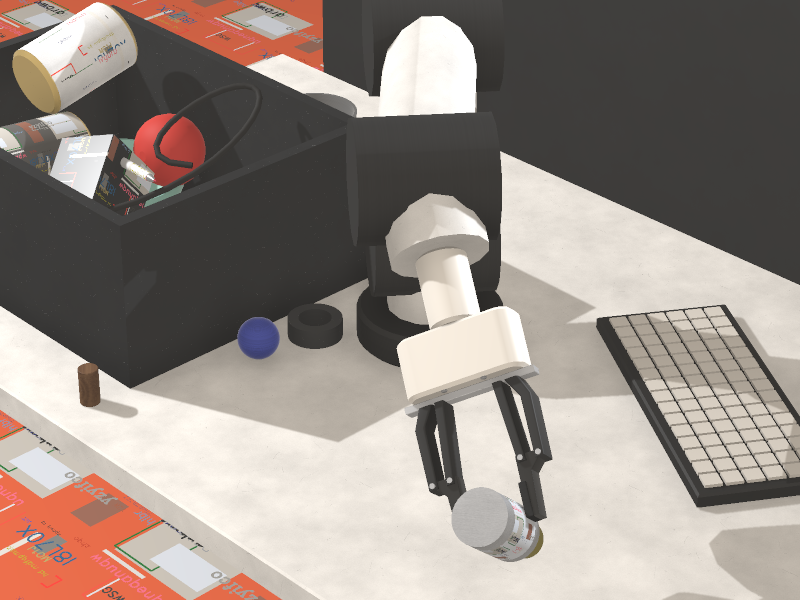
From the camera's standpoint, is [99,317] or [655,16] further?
[655,16]

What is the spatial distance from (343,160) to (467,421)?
29.9cm

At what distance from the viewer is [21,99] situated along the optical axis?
232.5 centimetres

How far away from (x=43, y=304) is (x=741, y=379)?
65.7 centimetres

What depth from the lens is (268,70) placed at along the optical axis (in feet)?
8.681

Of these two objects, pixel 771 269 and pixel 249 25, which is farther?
pixel 249 25

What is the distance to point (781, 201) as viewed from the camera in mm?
2296

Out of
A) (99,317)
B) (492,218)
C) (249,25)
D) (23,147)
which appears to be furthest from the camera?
(249,25)

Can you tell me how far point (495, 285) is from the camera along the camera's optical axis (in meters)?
2.059

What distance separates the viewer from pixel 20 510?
9.995 ft

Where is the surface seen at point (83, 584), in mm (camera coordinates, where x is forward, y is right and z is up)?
(2906, -414, -372)

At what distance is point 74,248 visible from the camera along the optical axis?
2.025 metres

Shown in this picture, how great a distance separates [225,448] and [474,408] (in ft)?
0.758

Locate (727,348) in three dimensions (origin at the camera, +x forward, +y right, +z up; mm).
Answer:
(2082, 307, -45)

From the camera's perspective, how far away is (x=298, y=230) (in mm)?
2121

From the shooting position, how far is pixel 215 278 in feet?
6.774

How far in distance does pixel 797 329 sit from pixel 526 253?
0.293 m
